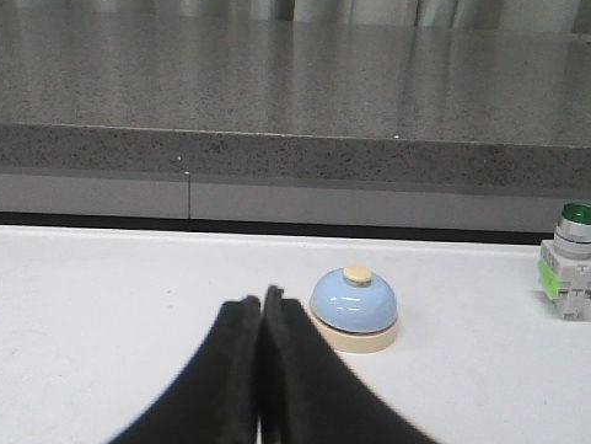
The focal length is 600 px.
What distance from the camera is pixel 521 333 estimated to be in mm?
439

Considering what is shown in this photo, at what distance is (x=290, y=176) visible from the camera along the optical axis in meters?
0.507

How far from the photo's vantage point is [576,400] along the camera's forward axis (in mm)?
383

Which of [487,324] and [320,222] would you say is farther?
[320,222]

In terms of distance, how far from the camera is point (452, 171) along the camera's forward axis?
514 millimetres

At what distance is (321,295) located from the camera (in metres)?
0.410

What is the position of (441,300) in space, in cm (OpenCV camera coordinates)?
(10.9, 5.9, 46.6)

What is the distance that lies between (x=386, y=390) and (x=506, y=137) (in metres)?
0.256

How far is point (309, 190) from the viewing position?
1.704 ft

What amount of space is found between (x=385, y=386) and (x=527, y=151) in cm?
24.5

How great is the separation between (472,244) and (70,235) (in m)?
0.350

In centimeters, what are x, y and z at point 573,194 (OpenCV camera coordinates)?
(23.3, -2.3, 52.9)

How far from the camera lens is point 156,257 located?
48.1cm

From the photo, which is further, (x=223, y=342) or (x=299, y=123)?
(x=299, y=123)

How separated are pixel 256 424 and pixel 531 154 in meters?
0.467

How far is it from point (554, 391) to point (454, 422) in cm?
7.7

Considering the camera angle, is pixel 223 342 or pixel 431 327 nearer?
pixel 223 342

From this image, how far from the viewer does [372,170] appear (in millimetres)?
510

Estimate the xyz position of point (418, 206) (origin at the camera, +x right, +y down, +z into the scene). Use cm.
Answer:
(10.7, -1.4, 53.5)

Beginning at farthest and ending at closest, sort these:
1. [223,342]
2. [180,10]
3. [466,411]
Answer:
[180,10] → [466,411] → [223,342]

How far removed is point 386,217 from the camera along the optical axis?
541 millimetres

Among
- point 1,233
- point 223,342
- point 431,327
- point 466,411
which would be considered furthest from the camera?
point 1,233
